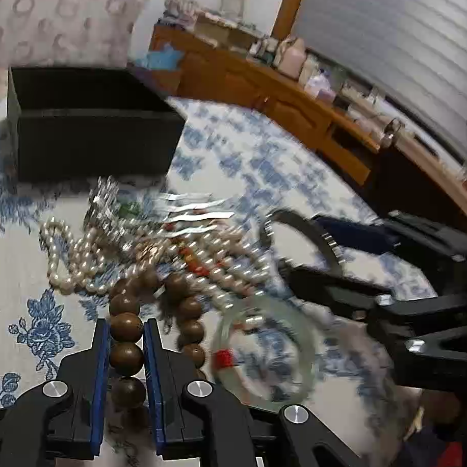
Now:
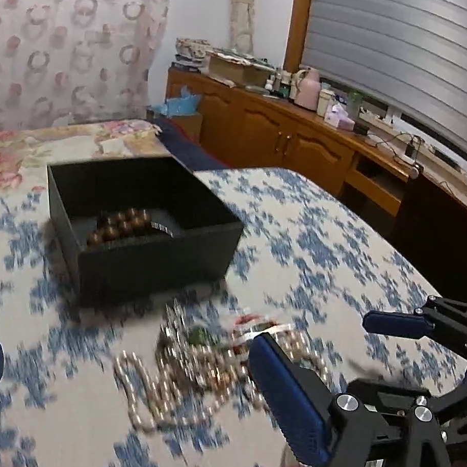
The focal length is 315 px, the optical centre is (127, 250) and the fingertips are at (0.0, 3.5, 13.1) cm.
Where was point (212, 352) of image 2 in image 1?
[140, 224]
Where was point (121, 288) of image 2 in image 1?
[57, 163]
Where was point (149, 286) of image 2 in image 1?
[87, 168]
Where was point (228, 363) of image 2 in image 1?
[156, 238]
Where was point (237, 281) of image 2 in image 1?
[178, 179]
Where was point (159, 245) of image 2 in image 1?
[96, 121]
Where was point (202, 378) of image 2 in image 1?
[127, 246]
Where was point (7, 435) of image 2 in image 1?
out of view
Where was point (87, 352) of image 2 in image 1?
[17, 216]
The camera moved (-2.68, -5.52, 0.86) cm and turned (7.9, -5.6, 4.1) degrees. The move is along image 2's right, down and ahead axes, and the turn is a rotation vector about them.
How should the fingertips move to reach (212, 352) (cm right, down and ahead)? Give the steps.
Same point in image 1: (140, 224)
Lens distortion: too large to triangulate
Depth ≈ 19.0 cm
Right of the camera ≈ 5.5 cm
Down from the camera ≈ 6.6 cm
From the fingertips = (right, down, depth) − fingertips = (5.5, 6.6, 19.0) − (0.0, 3.5, 13.1) = (5.5, 3.1, 5.9) cm
Between the fingers? no
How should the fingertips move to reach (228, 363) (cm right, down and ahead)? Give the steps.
Same point in image 1: (156, 238)
Lens distortion: too large to triangulate
Depth ≈ 18.7 cm
Right of the camera ≈ 6.6 cm
Down from the camera ≈ 7.3 cm
From the fingertips = (right, down, depth) − fingertips = (6.6, 7.3, 18.7) − (0.0, 3.5, 13.1) = (6.6, 3.8, 5.6) cm
Between the fingers? no
